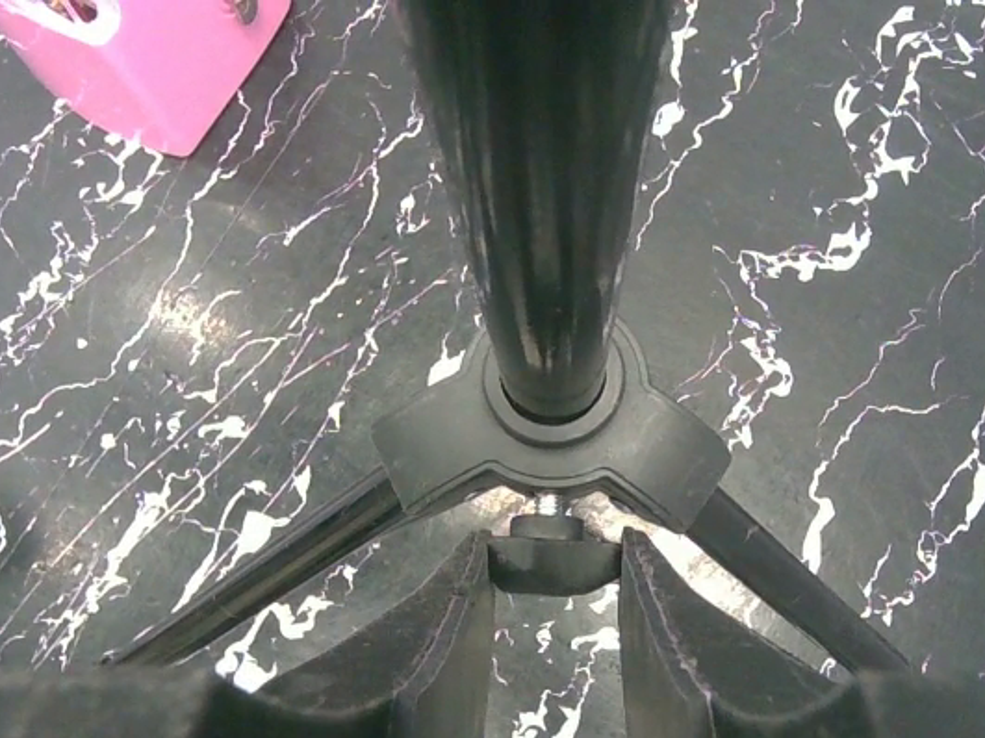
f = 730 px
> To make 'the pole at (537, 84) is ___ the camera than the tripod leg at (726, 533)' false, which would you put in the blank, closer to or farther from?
Farther from.
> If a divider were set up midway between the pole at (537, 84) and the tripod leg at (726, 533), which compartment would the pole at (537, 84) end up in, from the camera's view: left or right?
Left.
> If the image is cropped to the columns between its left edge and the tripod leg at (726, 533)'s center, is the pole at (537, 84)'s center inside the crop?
Yes.
